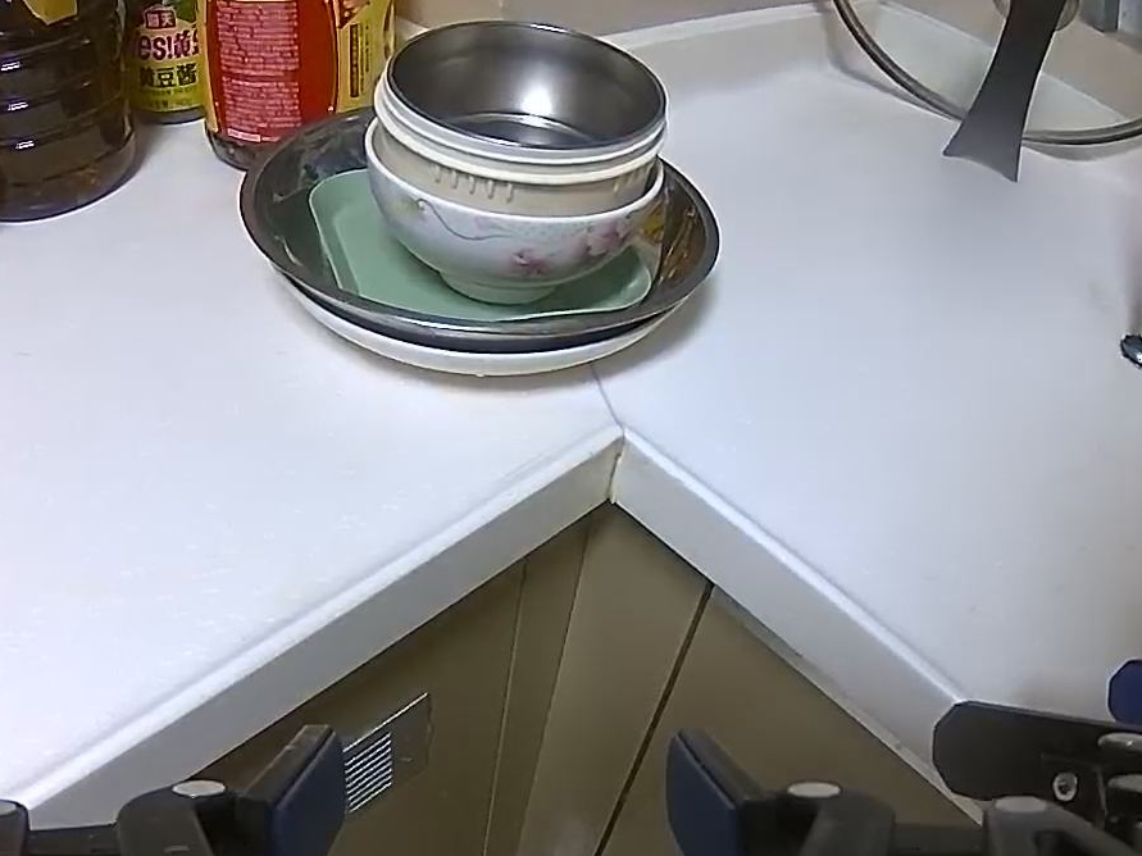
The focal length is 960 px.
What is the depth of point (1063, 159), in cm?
67.6
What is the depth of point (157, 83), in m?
0.54
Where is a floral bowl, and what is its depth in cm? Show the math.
Location: (483, 255)
Edges: (378, 207), (634, 242)
Span in pixels = sqrt((634 - 378)^2 + (242 - 207)^2) = 258 px
True span: about 10.4 cm
Depth = focal length * true span / span in pixels = 960 * 10.4 / 258 = 38.7 cm
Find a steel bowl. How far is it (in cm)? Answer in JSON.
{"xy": [555, 92], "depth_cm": 39.2}
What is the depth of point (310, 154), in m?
0.44
